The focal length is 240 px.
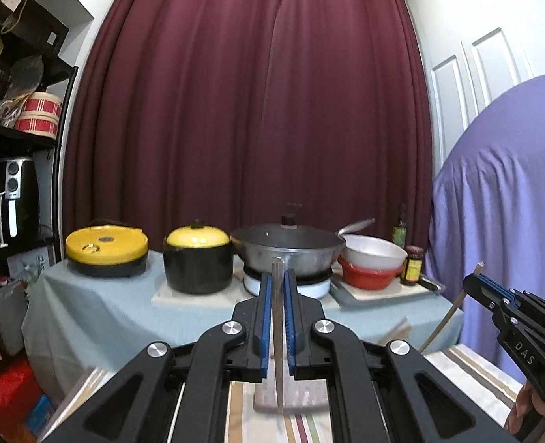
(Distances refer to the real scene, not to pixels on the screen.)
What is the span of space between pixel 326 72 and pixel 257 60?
32.3 cm

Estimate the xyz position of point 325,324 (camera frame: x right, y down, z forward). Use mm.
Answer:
(19, 37, 80)

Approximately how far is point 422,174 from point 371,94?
453mm

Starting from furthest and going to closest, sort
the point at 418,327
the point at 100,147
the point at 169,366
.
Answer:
the point at 100,147 → the point at 418,327 → the point at 169,366

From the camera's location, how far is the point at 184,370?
63mm

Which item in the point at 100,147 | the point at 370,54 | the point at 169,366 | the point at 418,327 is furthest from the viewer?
the point at 370,54

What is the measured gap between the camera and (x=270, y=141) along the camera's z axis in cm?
95.9

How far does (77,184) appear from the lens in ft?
2.749

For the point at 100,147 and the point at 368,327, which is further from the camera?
the point at 100,147

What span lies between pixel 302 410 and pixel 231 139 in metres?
0.979

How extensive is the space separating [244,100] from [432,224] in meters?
0.995

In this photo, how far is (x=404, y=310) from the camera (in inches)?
23.60

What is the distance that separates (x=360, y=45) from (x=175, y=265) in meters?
1.259

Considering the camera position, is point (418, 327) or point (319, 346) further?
point (418, 327)

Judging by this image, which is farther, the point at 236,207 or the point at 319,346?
the point at 236,207

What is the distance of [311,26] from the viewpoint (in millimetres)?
864

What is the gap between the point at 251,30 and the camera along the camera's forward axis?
2.920 feet

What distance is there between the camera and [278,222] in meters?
1.021

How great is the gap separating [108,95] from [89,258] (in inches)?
31.59

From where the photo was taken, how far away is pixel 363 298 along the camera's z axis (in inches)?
24.87

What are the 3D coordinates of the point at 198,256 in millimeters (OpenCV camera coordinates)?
(-195, 92, 615)

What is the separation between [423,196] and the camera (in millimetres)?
892

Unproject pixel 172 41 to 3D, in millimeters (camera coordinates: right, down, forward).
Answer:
(-484, -857, 843)
